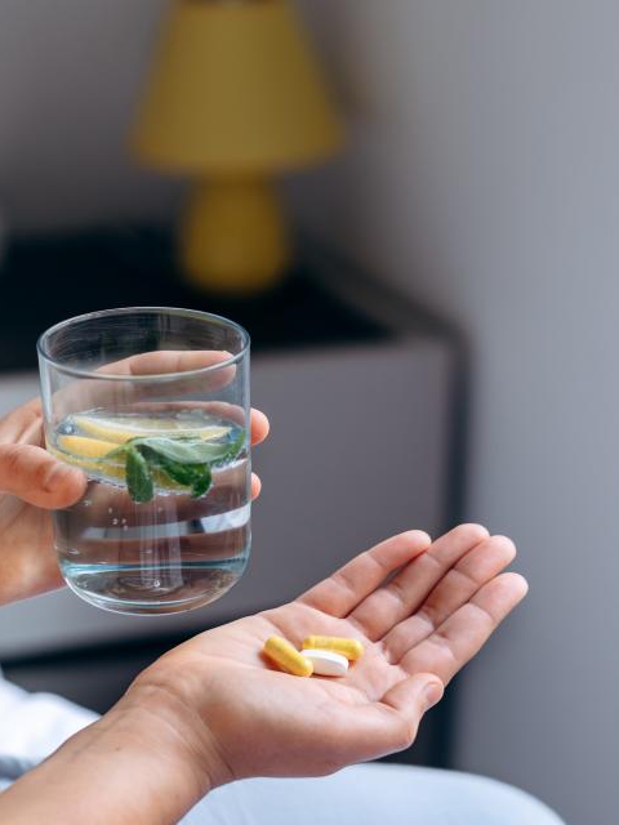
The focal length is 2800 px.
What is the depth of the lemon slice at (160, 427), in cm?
136.6
